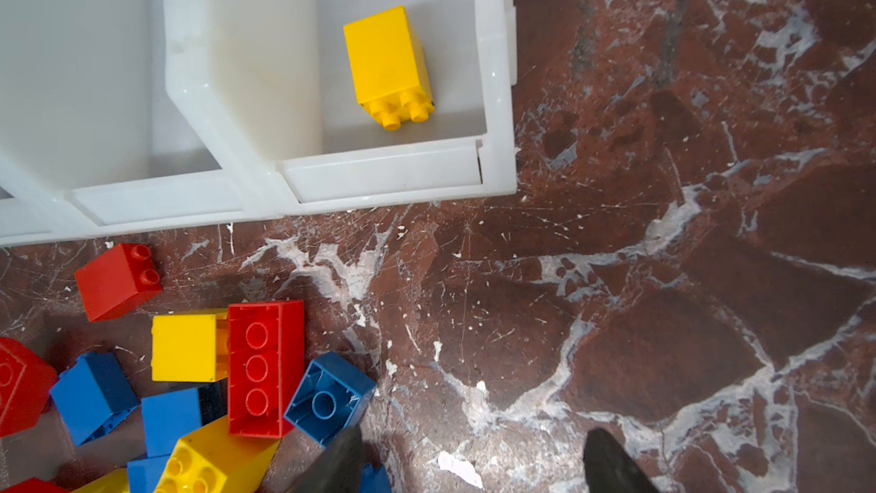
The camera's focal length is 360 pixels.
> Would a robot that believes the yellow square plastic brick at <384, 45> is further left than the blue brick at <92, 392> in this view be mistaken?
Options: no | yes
yes
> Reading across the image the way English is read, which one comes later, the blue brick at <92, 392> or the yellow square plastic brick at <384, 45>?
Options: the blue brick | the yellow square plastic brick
the yellow square plastic brick
